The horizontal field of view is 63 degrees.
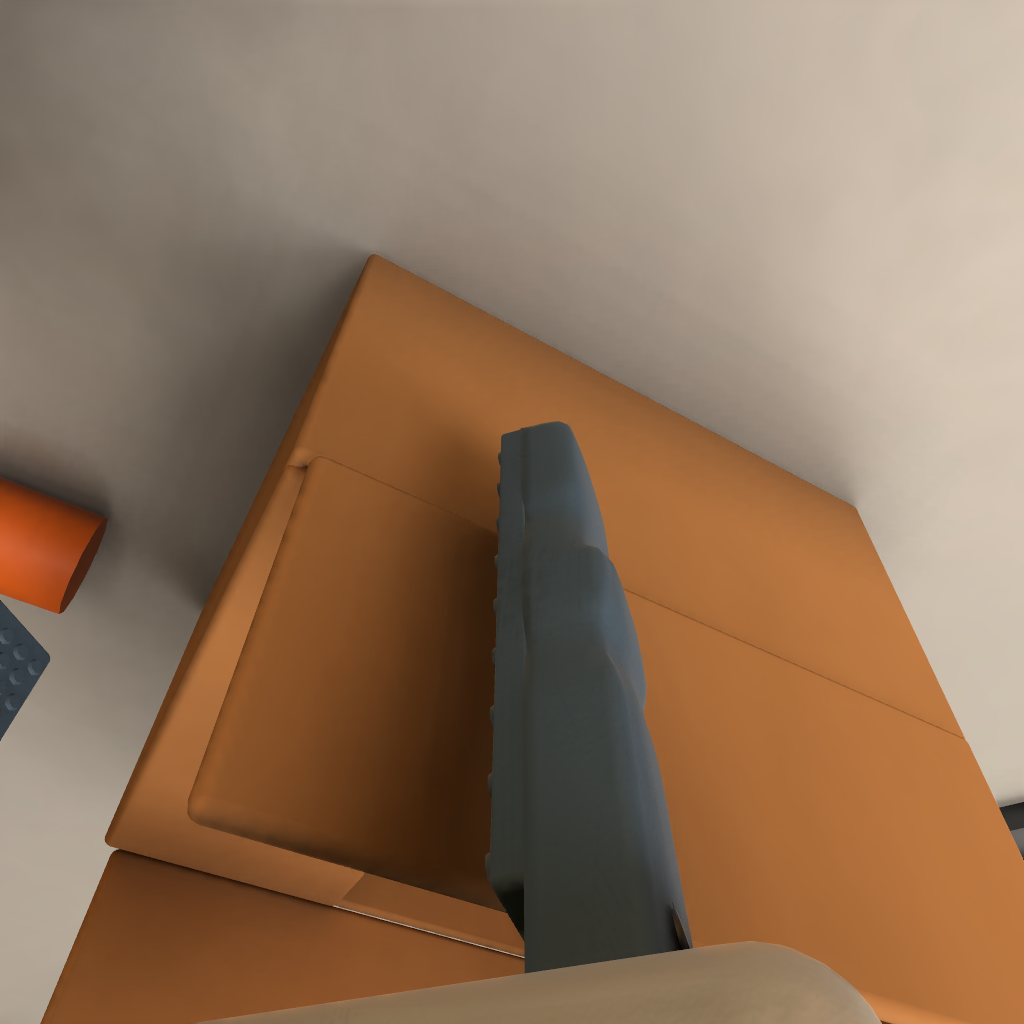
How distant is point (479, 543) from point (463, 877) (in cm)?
5.5

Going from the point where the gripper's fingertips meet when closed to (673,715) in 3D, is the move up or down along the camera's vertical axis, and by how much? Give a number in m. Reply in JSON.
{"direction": "down", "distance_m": 0.035}

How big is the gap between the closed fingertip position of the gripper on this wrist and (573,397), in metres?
0.061

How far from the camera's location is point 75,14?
0.163m

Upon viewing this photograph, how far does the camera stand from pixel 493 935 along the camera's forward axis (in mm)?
242

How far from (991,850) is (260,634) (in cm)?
13.3

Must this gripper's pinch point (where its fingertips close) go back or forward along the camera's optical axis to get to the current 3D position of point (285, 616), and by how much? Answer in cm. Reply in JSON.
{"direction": "back", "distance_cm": 3.3}

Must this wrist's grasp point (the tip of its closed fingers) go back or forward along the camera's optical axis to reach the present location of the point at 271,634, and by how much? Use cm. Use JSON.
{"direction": "back", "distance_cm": 3.6}

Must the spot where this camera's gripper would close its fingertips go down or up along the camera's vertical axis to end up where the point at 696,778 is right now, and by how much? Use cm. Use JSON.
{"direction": "down", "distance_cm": 4.3}

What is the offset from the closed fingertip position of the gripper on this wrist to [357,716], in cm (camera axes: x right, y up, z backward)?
(-1.9, -2.8, 3.7)

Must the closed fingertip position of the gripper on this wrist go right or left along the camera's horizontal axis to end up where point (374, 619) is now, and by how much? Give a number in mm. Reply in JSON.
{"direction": "left", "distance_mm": 19}

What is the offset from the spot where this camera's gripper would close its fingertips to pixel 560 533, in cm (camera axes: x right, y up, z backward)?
(0.5, -0.7, 3.2)

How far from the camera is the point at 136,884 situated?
0.205 meters

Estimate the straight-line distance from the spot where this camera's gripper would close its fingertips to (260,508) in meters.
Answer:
0.052

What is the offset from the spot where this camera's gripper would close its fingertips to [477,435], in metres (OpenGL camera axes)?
(-0.007, 0.011, -0.023)

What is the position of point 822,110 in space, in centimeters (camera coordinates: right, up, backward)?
(6.4, 8.3, -17.1)

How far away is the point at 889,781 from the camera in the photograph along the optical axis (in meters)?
0.147

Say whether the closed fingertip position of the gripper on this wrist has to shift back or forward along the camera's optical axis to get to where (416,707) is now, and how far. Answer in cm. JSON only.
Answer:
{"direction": "back", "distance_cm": 3.2}

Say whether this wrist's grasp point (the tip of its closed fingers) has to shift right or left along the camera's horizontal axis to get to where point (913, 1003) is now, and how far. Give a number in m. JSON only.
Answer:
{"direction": "right", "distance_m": 0.054}
